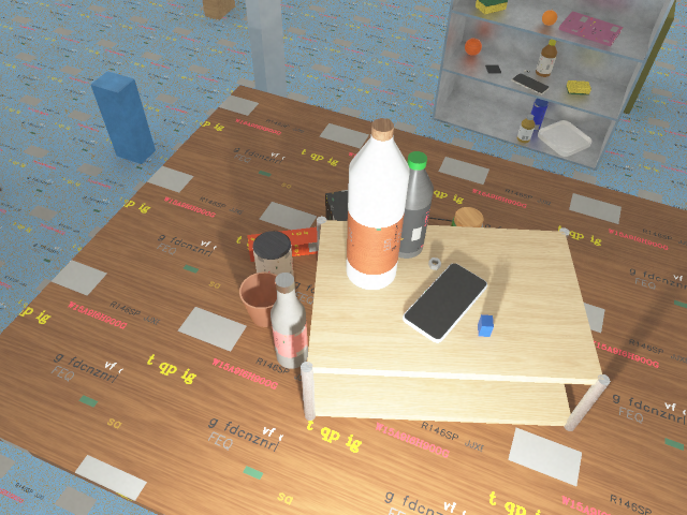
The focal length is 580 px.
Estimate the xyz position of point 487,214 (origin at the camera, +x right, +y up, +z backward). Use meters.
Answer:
(0.338, 0.102, -1.356)

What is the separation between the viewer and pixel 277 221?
52.36 inches

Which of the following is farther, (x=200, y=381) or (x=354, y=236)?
(x=200, y=381)

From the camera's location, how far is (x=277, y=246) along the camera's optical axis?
1137 millimetres

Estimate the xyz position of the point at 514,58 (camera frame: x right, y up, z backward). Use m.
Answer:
(0.806, 0.938, -2.722)

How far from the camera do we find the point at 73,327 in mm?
1142

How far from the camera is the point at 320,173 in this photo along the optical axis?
1437mm

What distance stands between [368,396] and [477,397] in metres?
0.194

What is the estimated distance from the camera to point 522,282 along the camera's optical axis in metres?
1.009

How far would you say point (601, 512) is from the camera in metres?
0.928

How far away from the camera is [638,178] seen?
2.623m

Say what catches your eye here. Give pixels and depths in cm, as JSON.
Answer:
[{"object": "phone", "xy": [444, 303], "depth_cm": 96.8}, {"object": "cup", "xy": [259, 296], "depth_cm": 116.7}, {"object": "bottle", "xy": [289, 324], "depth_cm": 98.1}, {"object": "block", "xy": [485, 325], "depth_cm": 91.5}]

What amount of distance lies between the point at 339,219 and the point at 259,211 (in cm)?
21.8

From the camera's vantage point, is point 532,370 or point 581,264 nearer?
point 532,370

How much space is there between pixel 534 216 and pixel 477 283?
0.443m

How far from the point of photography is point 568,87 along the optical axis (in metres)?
2.549

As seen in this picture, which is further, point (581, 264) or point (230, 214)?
point (230, 214)

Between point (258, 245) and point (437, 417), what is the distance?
46.5cm
